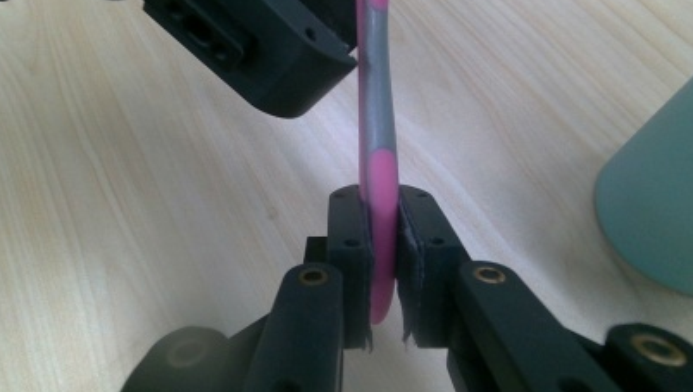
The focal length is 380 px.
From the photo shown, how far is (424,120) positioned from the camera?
0.186 meters

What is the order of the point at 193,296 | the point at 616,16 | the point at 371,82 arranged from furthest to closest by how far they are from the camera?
the point at 616,16 > the point at 193,296 > the point at 371,82

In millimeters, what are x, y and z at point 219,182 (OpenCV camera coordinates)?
(-63, -7, 186)

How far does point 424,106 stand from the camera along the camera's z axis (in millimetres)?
189

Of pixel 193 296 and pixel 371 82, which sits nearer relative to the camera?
pixel 371 82

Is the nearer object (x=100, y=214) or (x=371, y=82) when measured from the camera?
(x=371, y=82)

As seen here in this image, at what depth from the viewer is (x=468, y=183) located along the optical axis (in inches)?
6.82

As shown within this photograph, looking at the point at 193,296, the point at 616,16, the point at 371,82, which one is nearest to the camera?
the point at 371,82

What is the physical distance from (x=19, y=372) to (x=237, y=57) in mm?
186

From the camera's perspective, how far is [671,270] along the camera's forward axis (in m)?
0.134

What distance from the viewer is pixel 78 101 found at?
0.212 meters

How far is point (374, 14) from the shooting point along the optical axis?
7.8cm

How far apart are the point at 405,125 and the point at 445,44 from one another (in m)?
0.054

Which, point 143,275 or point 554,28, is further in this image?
point 554,28

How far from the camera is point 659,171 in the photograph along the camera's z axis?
0.398ft

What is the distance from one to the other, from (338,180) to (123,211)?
0.110 m

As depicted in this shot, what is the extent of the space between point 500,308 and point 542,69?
170 millimetres

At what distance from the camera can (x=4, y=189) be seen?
0.197m

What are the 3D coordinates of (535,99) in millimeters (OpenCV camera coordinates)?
(93, -48, 184)

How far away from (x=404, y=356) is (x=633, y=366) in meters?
0.110

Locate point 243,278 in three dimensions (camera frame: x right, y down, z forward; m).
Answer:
(-0.046, 0.037, 0.169)

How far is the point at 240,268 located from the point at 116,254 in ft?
0.208

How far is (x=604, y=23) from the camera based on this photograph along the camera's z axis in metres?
0.195
